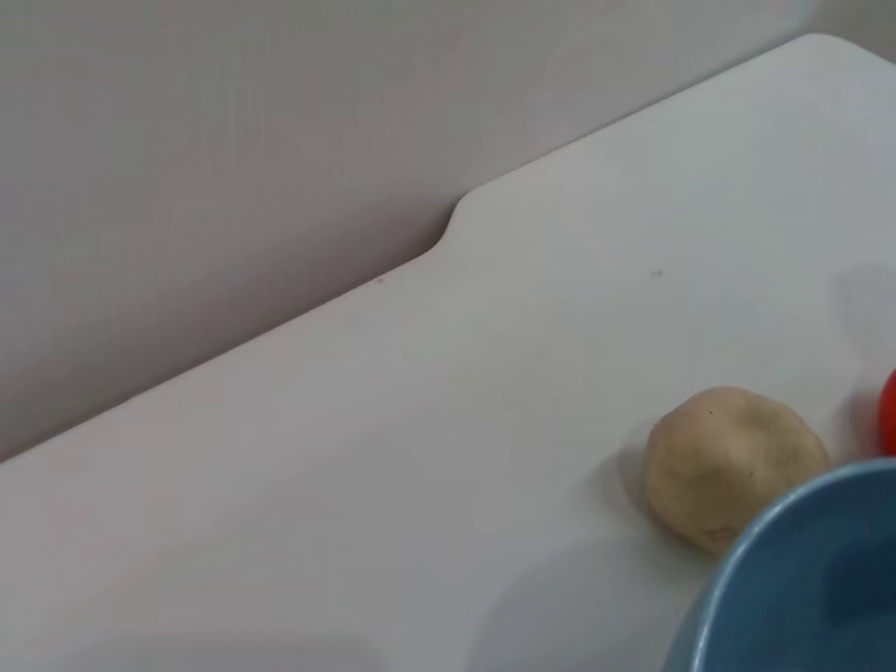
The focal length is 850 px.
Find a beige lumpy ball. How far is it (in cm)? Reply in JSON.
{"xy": [735, 465], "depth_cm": 29.1}
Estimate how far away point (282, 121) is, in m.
0.33
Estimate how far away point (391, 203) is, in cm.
41.2
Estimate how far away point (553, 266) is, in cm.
41.9
